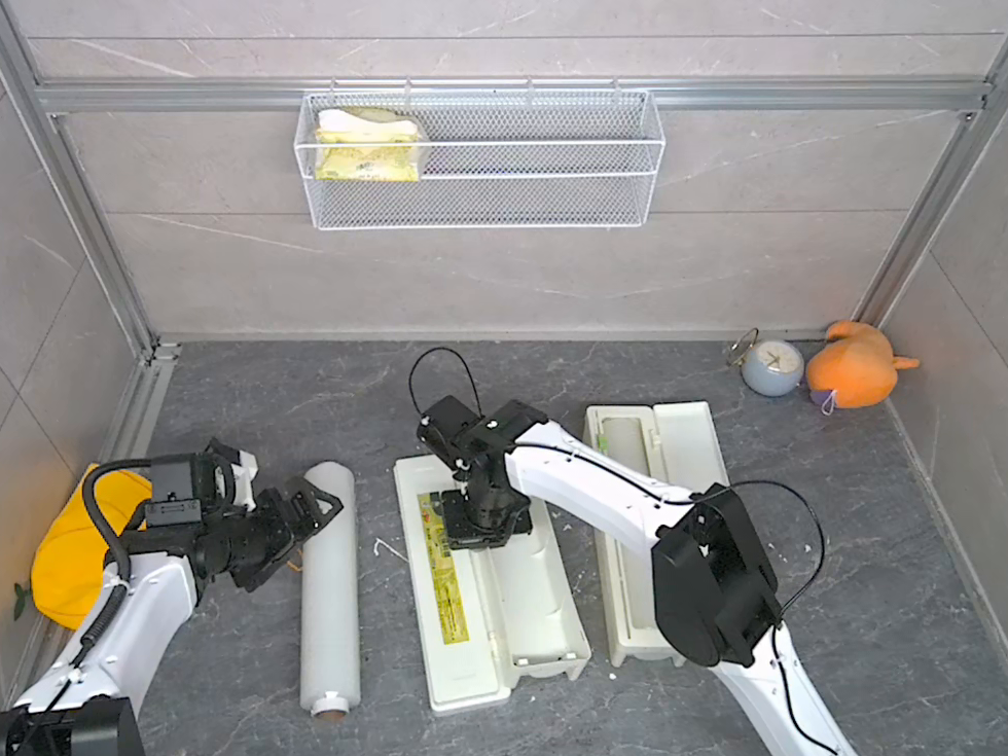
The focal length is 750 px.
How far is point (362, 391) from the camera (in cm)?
116.2
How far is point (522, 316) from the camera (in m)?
1.24
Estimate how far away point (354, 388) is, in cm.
116.5
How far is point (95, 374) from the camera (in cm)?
115.8
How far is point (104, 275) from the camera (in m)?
1.12
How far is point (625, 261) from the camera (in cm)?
115.6
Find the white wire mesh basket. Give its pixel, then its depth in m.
(408, 158), 0.884 m
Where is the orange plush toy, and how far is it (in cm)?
(857, 362), 109.3 cm
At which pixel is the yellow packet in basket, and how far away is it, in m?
(352, 144), 0.885 m
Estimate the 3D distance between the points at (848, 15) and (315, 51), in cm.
63.2
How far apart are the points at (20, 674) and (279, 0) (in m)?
0.88
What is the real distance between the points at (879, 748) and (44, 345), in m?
1.13
